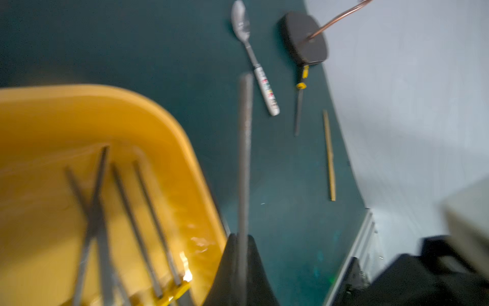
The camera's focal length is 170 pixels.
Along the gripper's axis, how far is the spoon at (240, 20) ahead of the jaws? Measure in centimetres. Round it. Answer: 28
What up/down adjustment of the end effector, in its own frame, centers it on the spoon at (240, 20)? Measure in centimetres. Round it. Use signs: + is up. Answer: 14
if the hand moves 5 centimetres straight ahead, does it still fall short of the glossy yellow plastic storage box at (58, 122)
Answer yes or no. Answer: no
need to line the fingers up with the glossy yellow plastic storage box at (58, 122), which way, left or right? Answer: left
